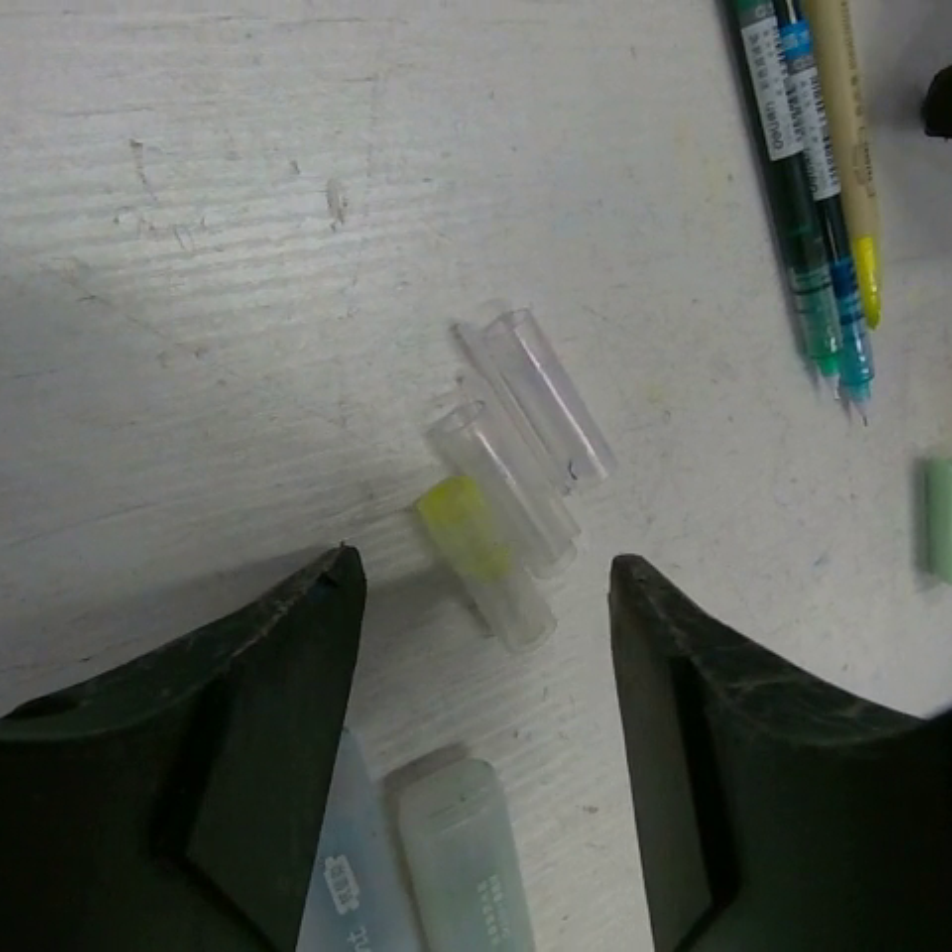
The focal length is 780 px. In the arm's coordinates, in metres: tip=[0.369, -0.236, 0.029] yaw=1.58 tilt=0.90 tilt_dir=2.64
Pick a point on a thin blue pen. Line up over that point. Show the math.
Thin blue pen: pixel (798, 48)
Going straight down, the gripper lands at: (451, 558)
Error right in the image ≈ 0.086 m
Error up in the image ≈ 0.113 m
Image right, in the arm's axes = (cos(yaw), sin(yaw)) = (cos(1.58), sin(1.58)) = (-0.009, 1.000)
Image up, in the arm's axes = (-sin(yaw), cos(yaw)) = (-1.000, -0.009)
Move = error right · image right + error up · image up = 0.086 · (-0.009, 1.000) + 0.113 · (-1.000, -0.009) = (-0.114, 0.085) m
Target = tip + move = (0.369, -0.236) + (-0.114, 0.085) = (0.255, -0.151) m
Length of the move = √((-0.114)² + 0.085²) = 0.142 m
Already lined up (within 0.02 m)? 0.142 ≥ 0.02, so no
